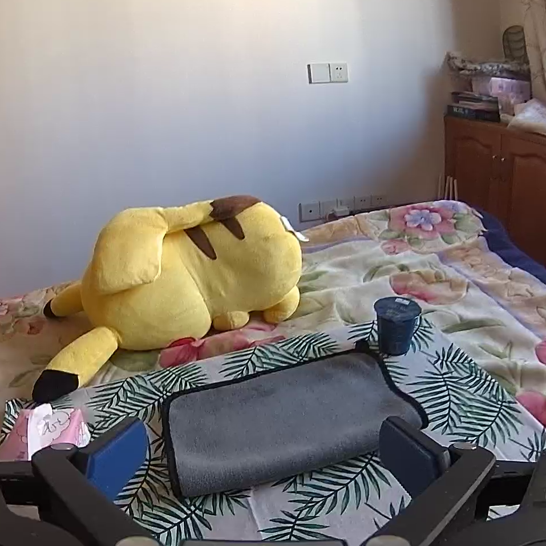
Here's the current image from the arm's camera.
* **point-to-point distance the grey towel at (291,419)–the dark blue cup at (397,325):** 20.4cm
* **longest side of the grey towel:** 29.1cm
* **depth at the grey towel:** 49.8cm
* **distance from camera to the yellow plush toy:** 68.2cm
